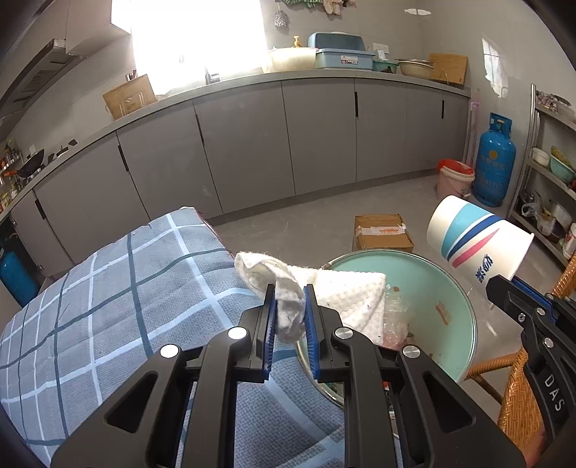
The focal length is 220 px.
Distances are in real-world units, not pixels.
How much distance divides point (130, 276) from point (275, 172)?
97.1 centimetres

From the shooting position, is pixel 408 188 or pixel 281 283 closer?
pixel 281 283

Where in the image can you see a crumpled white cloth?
(317, 288)

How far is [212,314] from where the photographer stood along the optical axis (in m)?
0.23

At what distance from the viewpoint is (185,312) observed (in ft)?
0.78

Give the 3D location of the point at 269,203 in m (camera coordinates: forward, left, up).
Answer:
(1.269, 0.111, 0.192)

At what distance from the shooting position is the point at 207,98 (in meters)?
0.83

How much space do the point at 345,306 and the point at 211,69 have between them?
162.8 cm

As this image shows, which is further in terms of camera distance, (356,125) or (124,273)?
(356,125)

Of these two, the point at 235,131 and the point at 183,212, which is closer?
the point at 183,212

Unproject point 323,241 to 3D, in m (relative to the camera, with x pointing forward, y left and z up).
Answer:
(1.069, -0.167, -0.023)

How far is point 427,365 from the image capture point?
0.180 ft

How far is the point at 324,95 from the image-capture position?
37.95 inches

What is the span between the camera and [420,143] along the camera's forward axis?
4.200 feet

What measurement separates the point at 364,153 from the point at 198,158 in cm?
94.8

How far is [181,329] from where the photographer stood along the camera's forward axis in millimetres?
222

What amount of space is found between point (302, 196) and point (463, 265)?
1201mm

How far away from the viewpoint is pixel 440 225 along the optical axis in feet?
0.48
